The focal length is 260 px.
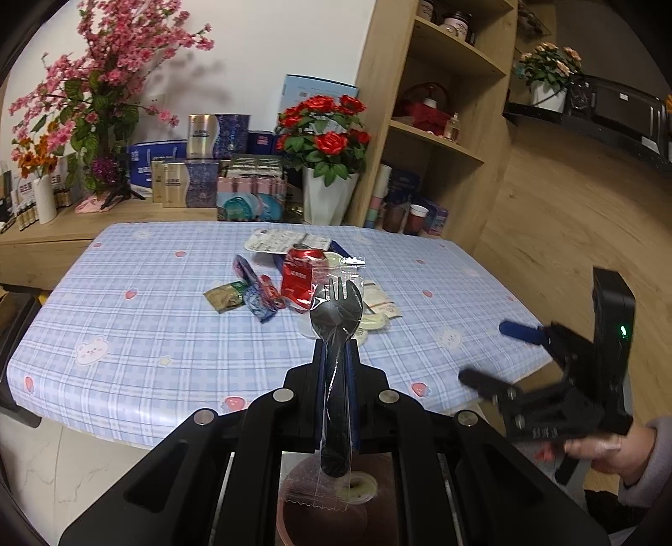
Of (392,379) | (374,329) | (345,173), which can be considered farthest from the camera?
(345,173)

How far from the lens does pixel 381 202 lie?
0.82 m

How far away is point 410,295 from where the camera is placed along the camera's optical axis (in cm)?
54.4

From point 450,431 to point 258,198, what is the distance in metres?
0.72

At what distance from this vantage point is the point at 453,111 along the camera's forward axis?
84.4cm

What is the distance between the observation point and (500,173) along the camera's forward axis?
0.78 metres

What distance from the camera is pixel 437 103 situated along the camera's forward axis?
83.4cm

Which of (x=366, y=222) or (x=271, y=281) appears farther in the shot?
(x=366, y=222)

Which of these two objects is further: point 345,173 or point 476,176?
point 476,176

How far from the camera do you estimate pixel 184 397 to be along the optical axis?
0.825 ft

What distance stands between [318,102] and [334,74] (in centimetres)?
42.8

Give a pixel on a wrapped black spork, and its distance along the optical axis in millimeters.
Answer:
(336, 311), 128 millimeters

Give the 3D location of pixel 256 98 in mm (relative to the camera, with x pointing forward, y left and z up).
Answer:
(784, 297, 694)

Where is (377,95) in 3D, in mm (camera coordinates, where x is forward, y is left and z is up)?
(641, -134, 566)

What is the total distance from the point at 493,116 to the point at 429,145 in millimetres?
372

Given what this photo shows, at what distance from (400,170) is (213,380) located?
102.6cm

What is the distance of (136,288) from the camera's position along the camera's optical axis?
0.38 metres

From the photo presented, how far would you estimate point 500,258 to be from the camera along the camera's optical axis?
0.83 m
